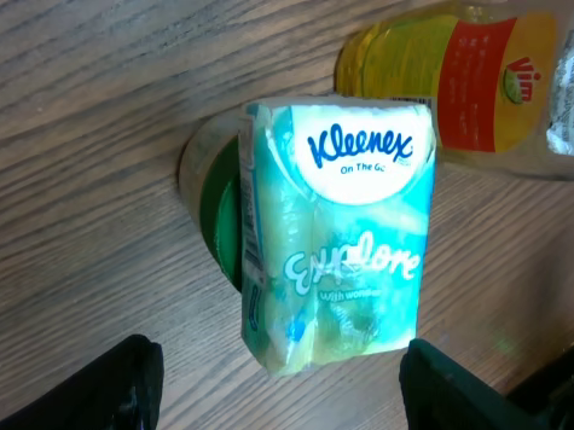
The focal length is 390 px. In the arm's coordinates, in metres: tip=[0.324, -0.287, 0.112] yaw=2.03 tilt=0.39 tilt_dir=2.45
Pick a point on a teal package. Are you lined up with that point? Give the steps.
Teal package: pixel (338, 157)
Where the gripper would land: (257, 329)
Gap right in the image: about 0.019 m
Gap up in the image: about 0.046 m
Image right, in the arm's axes = (cos(yaw), sin(yaw)) = (cos(2.03), sin(2.03)) = (-0.443, 0.896)
Image up, in the arm's axes = (-sin(yaw), cos(yaw)) = (-0.896, -0.443)
Move = gap right * image right + gap up * image up = 0.019 * (-0.443, 0.896) + 0.046 * (-0.896, -0.443) = (-0.050, -0.003) m
Goal = tip + move = (0.324, -0.287) + (-0.050, -0.003) = (0.274, -0.290) m
Distance to move = sqrt((-0.050)^2 + (-0.003)^2) = 0.050 m
Lined up (within 0.02 m)? 0.050 >= 0.02, so no
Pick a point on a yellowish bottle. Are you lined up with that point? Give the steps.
Yellowish bottle: pixel (532, 71)
Where the gripper would land: (257, 329)
Gap right in the image: about 0.079 m
Gap up in the image: about 0.067 m
Image right, in the arm's axes = (cos(yaw), sin(yaw)) = (cos(2.03), sin(2.03)) = (-0.443, 0.896)
Image up, in the arm's axes = (-sin(yaw), cos(yaw)) = (-0.896, -0.443)
Move = gap right * image right + gap up * image up = 0.079 * (-0.443, 0.896) + 0.067 * (-0.896, -0.443) = (-0.095, 0.041) m
Goal = tip + move = (0.324, -0.287) + (-0.095, 0.041) = (0.229, -0.246) m
Distance to move = sqrt((-0.095)^2 + 0.041^2) = 0.103 m
Lined up (within 0.02 m)? 0.103 >= 0.02, so no
